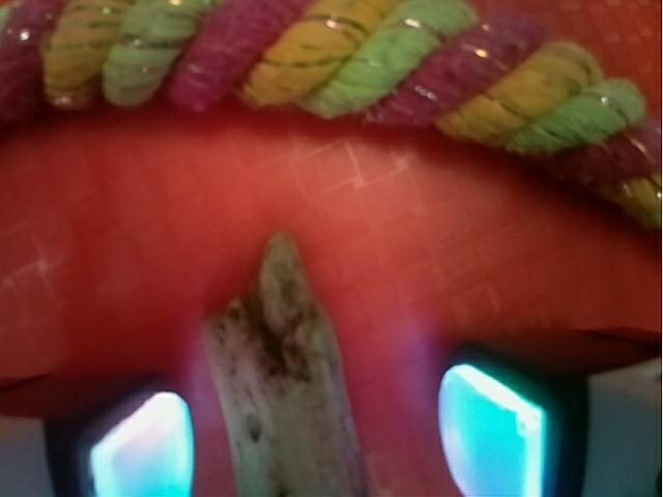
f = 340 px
The camera is separated from the surface at (454, 299) by 6 centimeters.
Measured from the camera, the surface at (553, 181) is 6 centimeters away.
Relative to the camera, the surface at (538, 322) sits at a depth of 6 centimeters.
The distance between the lens and the surface at (527, 246) is 6 centimeters.
